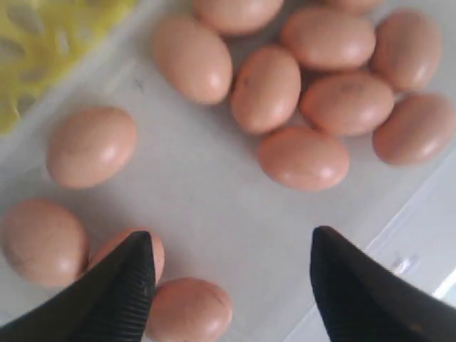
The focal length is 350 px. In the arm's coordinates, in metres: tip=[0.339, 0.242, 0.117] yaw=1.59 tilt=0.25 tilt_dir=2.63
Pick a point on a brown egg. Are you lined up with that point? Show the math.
Brown egg: at (45, 238)
Where the gripper would land: (202, 177)
Gap right in the image: about -0.092 m
Gap up in the image: about -0.026 m
Image right, in the arm's axes = (cos(yaw), sin(yaw)) = (cos(1.59), sin(1.59)) = (-0.019, 1.000)
Image up, in the arm's axes = (-sin(yaw), cos(yaw)) = (-1.000, -0.019)
Move = gap right * image right + gap up * image up = -0.092 * (-0.019, 1.000) + (-0.026) * (-1.000, -0.019) = (0.028, -0.092) m
New position = tip + move = (0.339, 0.242) + (0.028, -0.092) = (0.367, 0.150) m
Distance to move = sqrt(0.028^2 + (-0.092)^2) = 0.096 m
Lined up (within 0.02 m)? 0.096 >= 0.02, so no
